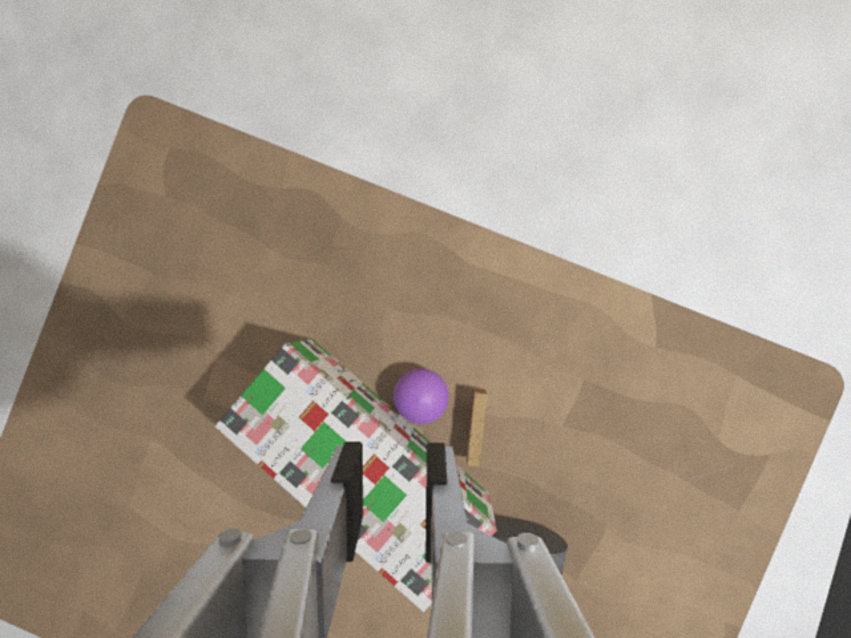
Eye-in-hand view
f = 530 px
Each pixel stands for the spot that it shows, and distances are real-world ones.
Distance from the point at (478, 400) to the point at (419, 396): 44 mm
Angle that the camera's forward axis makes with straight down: 3 degrees
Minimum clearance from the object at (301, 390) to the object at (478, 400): 9 mm
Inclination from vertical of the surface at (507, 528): 0 degrees
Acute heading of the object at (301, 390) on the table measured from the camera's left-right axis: 41 degrees
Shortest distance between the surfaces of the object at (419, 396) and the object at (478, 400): 18 mm
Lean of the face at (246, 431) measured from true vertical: 90 degrees
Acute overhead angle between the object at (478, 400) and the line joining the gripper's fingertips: 85 degrees
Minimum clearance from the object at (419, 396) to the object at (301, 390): 5 mm
